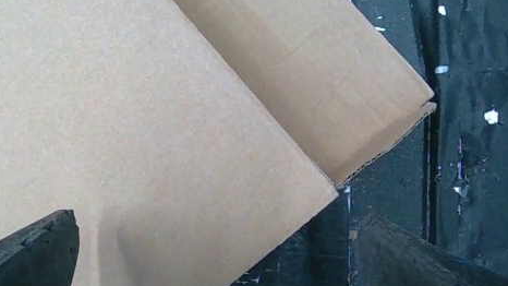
1. How far away from the viewer does the brown corrugated cardboard box at pixel (x=9, y=86) sit? [mm] Tell me briefly.
Maybe 173 millimeters.
2. In this picture, the brown corrugated cardboard box at pixel (x=9, y=86) is left of the gripper or right? Tell me briefly.
Easy: left.
